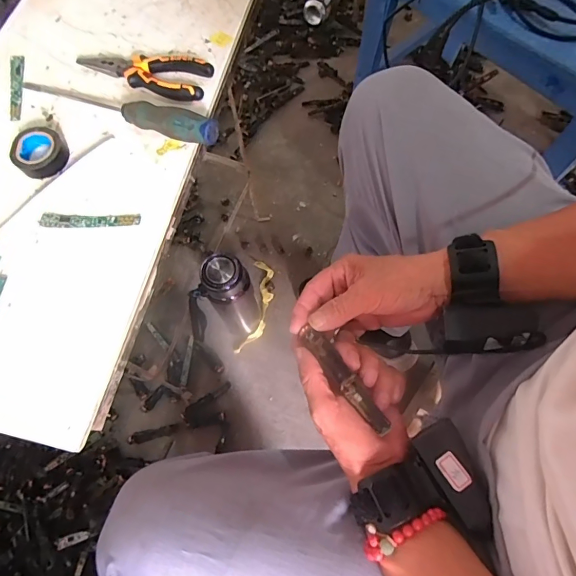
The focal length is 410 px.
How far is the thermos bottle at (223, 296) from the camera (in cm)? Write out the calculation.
Edges: (202, 263), (259, 320)
Real size ~ 14.4 cm
Size in the image = sqrt((259 - 202)**2 + (320 - 263)**2) = 81 px
Distance from the camera = focal length * real size / size in the image = 410 * 14.4 / 81 = 72.9 cm
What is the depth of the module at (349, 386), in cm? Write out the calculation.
Edges: (304, 326), (383, 435)
Real size ~ 11.1 cm
Size in the image = sqrt((383 - 304)**2 + (435 - 326)**2) = 135 px
Distance from the camera = focal length * real size / size in the image = 410 * 11.1 / 135 = 33.7 cm
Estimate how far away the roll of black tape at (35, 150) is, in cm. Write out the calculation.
Edges: (9, 153), (69, 153)
Real size ~ 6.2 cm
Size in the image = 69 - 9 = 60 px
Distance from the camera = focal length * real size / size in the image = 410 * 6.2 / 60 = 42.4 cm
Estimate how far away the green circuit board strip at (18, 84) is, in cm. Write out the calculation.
Edges: (17, 56), (17, 120)
Real size ~ 7.4 cm
Size in the image = 120 - 56 = 64 px
Distance from the camera = focal length * real size / size in the image = 410 * 7.4 / 64 = 47.4 cm
